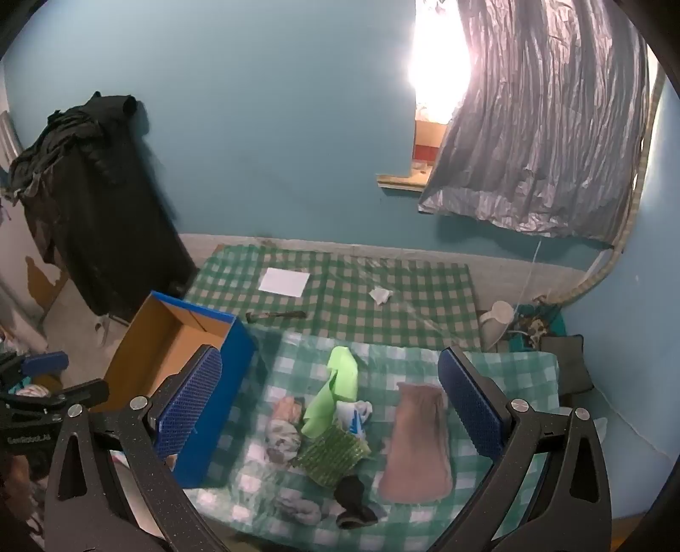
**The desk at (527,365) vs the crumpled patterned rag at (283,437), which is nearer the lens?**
the crumpled patterned rag

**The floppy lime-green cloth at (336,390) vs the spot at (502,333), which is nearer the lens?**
the floppy lime-green cloth at (336,390)

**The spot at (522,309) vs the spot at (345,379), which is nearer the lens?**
the spot at (345,379)

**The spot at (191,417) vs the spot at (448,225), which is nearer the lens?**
the spot at (191,417)

